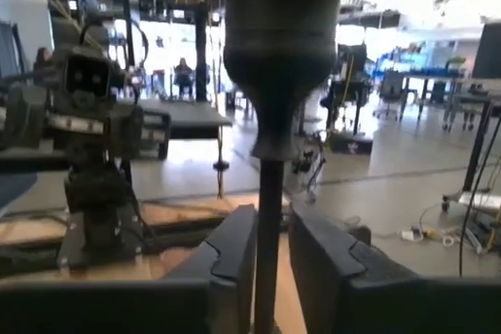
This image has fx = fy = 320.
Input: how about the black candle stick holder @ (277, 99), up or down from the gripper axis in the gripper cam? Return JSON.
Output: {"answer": "up"}
